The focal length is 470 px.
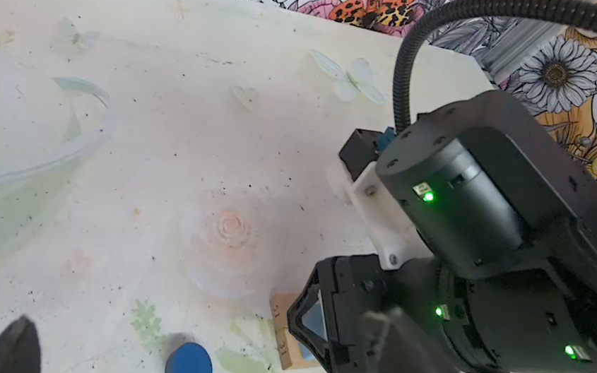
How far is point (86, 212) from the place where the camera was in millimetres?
367

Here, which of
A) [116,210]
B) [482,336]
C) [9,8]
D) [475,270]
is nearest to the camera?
[475,270]

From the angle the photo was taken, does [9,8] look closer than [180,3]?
Yes

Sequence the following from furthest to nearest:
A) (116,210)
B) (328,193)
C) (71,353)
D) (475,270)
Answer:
(328,193)
(116,210)
(71,353)
(475,270)

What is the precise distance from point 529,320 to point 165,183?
0.282 metres

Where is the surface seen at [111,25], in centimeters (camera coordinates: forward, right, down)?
(47.1, -20.3, -16.1)

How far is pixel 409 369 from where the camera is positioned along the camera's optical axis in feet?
0.315

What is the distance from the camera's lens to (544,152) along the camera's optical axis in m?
0.226

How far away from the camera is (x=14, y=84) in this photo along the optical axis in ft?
1.240

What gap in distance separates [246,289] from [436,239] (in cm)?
21.7

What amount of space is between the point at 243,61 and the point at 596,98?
606 millimetres

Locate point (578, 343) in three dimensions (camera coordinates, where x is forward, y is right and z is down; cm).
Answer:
(24.0, 11.2, 5.6)

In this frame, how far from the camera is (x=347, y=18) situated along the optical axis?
29.51 inches

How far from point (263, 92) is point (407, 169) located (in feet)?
1.139

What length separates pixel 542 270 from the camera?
235 mm

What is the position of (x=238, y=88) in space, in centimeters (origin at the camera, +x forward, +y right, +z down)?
(53.1, -7.1, -10.5)

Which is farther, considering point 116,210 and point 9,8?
point 9,8

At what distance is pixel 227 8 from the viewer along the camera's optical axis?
0.595 meters

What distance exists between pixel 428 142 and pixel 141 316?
0.793 ft

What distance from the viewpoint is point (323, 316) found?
330mm

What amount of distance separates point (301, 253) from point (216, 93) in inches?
7.04

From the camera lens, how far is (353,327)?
0.311m

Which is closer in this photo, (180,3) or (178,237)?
(178,237)
